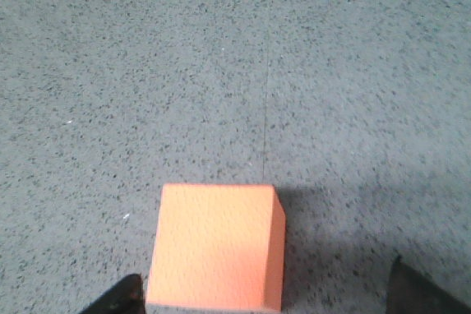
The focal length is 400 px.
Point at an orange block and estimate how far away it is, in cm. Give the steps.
Position in the image: (218, 258)
Edge pixels: (213, 308), (220, 185)
Size in pixels = √((220 − 213)² + (308 − 185)²) = 123 px
Physical size ≈ 6.2 cm
Depth = focal length × physical size / size in pixels = 400 × 6.2 / 123 = 20.2 cm
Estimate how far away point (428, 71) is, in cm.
28.8
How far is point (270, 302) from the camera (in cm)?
20.9
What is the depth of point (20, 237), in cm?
29.0
